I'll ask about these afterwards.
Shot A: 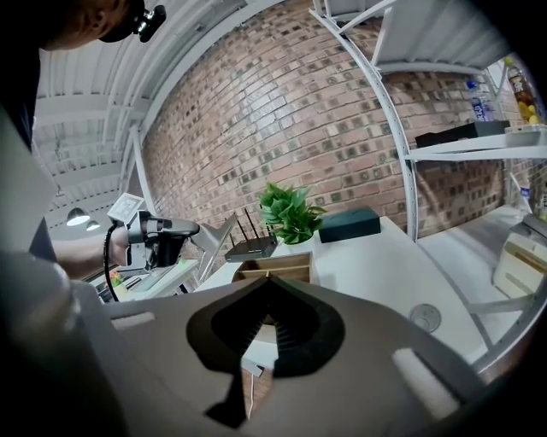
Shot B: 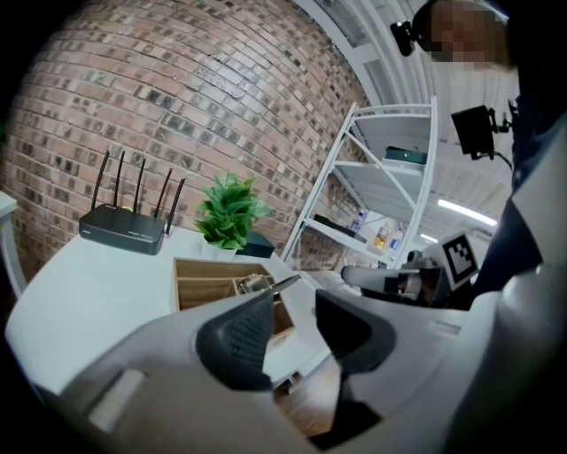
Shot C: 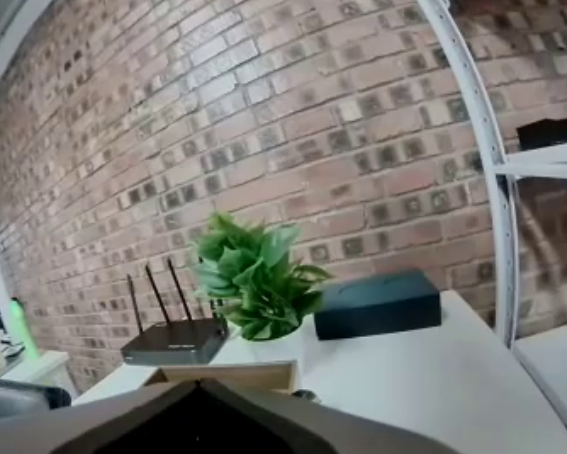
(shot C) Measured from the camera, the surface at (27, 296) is 988 millimetres away.
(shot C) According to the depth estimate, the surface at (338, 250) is 625 millimetres from the camera.
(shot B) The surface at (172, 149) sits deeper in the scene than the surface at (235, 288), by 167 millimetres.
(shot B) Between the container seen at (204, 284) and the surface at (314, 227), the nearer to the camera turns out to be the container seen at (204, 284).
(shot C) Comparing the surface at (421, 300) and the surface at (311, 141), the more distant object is the surface at (311, 141).
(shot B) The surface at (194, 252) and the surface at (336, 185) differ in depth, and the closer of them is the surface at (194, 252).
